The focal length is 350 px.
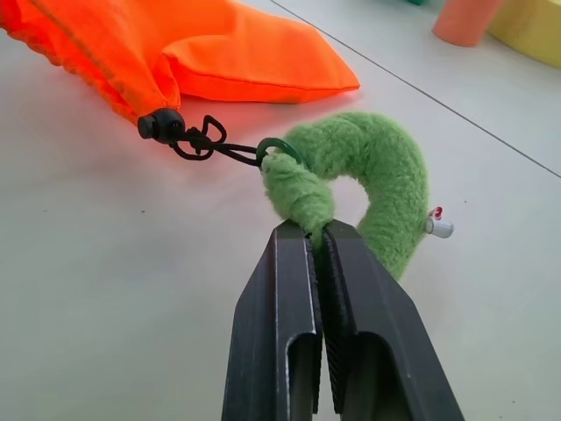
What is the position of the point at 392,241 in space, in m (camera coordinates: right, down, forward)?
(0.034, 0.009, 0.102)

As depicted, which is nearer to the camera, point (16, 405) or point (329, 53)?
point (16, 405)

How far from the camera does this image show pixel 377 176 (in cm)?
11.0

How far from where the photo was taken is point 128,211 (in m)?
0.168

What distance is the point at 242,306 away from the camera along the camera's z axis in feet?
0.215

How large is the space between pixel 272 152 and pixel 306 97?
0.152m

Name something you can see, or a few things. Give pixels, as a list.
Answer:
- fuzzy green ring (376, 174)

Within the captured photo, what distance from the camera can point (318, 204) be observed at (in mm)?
92

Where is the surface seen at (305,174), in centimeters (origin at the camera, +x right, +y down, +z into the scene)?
(0.8, -1.0, 10.0)

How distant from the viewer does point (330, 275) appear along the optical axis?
0.229 feet

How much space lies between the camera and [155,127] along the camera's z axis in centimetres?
15.4

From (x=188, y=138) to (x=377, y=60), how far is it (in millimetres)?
246

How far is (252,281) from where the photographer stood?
0.070 meters

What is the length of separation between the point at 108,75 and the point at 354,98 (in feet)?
0.598

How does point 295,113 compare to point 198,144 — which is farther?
point 295,113

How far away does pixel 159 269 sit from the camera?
14.7 centimetres

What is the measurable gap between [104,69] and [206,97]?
0.064 meters

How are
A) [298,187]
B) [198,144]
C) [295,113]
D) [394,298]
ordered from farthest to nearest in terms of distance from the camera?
[295,113] → [198,144] → [298,187] → [394,298]
